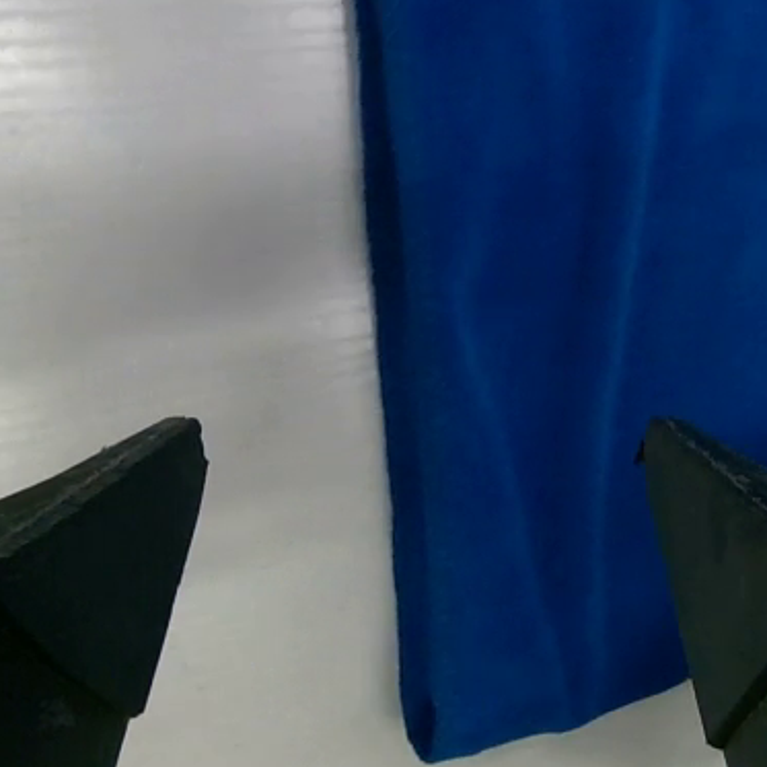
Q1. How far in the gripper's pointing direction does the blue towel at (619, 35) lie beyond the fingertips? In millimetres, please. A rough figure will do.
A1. 109mm.

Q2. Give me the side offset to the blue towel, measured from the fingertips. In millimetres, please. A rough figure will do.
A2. Right 49mm.

